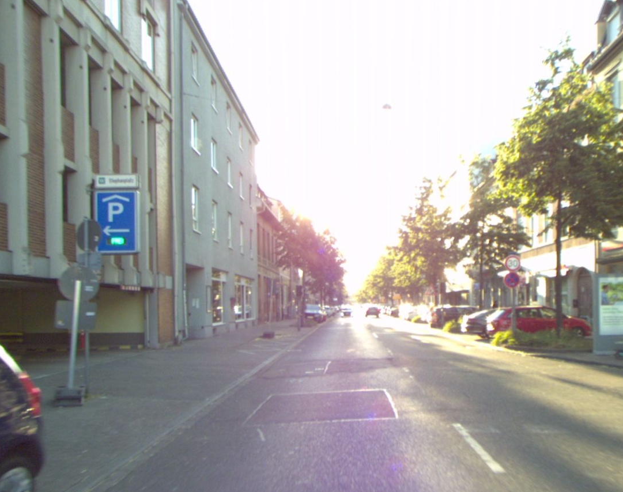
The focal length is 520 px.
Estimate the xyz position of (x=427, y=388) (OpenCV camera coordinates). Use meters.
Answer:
(2.33, 2.80, 9.94)

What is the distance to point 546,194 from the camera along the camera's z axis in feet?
58.5

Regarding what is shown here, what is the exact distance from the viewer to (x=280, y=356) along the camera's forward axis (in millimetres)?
18047

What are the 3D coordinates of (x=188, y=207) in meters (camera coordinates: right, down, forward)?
(-4.85, -1.46, 21.88)

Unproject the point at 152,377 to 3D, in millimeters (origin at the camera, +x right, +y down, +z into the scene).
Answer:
(-3759, 3185, 12534)

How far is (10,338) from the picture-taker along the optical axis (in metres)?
18.0

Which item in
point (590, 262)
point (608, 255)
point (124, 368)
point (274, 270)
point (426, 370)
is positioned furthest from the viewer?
point (274, 270)

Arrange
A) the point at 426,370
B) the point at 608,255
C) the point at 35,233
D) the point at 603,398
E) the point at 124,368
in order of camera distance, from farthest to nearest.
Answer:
the point at 608,255 > the point at 124,368 > the point at 426,370 > the point at 35,233 > the point at 603,398

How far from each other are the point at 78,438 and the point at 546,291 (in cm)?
3085

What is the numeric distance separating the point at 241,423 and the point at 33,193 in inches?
290

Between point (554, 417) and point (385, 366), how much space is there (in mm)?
6685

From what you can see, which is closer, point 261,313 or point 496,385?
point 496,385

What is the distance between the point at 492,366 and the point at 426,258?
96.4ft

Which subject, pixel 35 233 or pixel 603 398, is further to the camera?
pixel 35 233

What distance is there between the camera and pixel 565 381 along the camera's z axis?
1083 cm

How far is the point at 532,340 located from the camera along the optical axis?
55.8 ft

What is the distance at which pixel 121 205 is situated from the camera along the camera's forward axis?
44.3ft

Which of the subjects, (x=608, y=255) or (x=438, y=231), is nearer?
(x=608, y=255)

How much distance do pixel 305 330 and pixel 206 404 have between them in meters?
24.2

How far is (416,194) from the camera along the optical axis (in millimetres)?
45333

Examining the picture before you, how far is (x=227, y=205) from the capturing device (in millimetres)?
28717

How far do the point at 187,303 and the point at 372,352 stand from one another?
7.54 meters

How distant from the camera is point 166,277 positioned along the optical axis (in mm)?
18708
